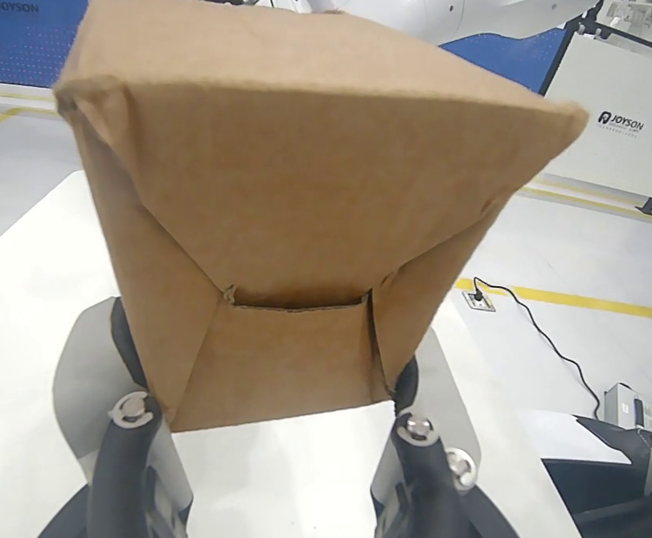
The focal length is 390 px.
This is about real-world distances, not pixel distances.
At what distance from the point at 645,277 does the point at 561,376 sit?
4.721 ft

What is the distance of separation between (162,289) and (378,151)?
0.05m

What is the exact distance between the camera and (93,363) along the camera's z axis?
91mm

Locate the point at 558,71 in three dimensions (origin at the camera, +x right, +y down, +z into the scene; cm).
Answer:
(164.5, -139.6, 307.4)

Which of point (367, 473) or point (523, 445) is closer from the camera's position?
point (367, 473)

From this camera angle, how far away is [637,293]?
7.411ft

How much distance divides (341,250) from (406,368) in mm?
47

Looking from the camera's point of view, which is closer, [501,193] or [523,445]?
[501,193]

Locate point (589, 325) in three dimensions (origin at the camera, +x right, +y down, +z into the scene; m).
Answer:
(1.224, 0.262, 1.880)

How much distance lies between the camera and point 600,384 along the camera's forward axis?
5.013ft

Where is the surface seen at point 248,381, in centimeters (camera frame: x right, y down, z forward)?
(-2.0, 2.9, 9.6)

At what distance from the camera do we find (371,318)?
9.5 cm

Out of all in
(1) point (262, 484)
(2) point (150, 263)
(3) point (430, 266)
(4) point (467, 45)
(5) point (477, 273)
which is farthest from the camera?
(4) point (467, 45)

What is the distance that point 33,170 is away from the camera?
1.91 meters

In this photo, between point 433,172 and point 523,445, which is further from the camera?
point 523,445

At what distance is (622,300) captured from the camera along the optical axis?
2161 millimetres

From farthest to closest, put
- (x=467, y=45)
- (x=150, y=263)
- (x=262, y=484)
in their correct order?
(x=467, y=45) > (x=262, y=484) > (x=150, y=263)

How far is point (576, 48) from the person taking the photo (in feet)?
9.85

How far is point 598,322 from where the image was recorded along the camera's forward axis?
192.1 centimetres

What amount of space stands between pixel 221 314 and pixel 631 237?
144.13 inches

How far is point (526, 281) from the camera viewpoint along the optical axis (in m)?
2.10

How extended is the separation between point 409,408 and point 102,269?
436mm

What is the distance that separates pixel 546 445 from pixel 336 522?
1.943ft
